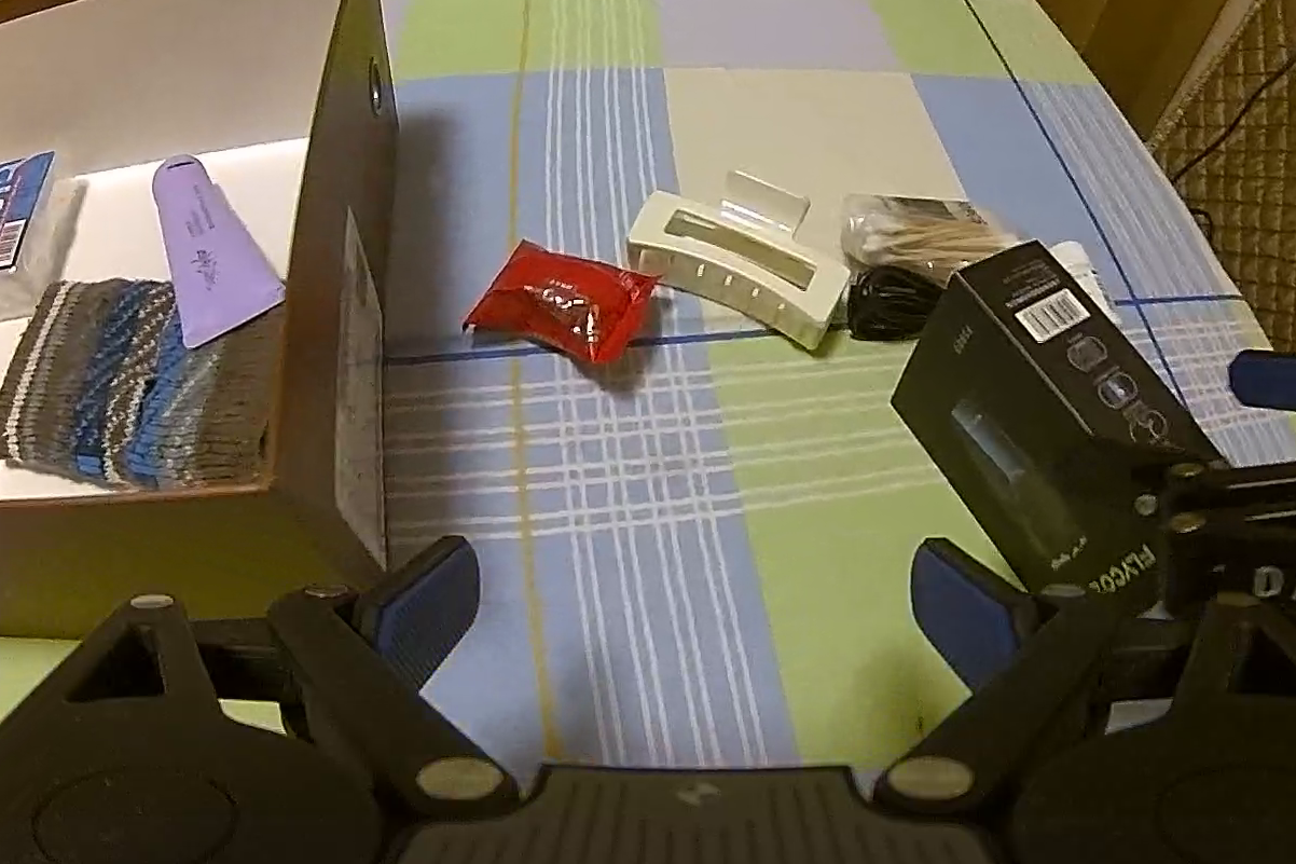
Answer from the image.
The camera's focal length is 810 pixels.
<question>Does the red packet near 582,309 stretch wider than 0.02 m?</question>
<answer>Yes</answer>
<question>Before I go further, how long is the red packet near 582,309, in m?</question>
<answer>0.059 m</answer>
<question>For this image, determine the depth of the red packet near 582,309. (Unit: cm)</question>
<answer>29.0 cm</answer>
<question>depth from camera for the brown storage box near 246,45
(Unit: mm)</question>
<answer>302 mm</answer>
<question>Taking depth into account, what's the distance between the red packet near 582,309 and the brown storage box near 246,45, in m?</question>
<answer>0.202 m</answer>
